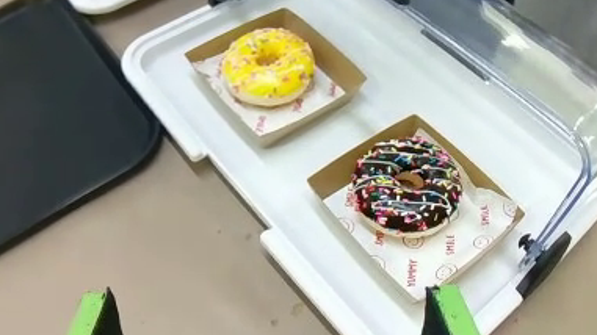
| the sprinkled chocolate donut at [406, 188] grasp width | 3.6 inches |
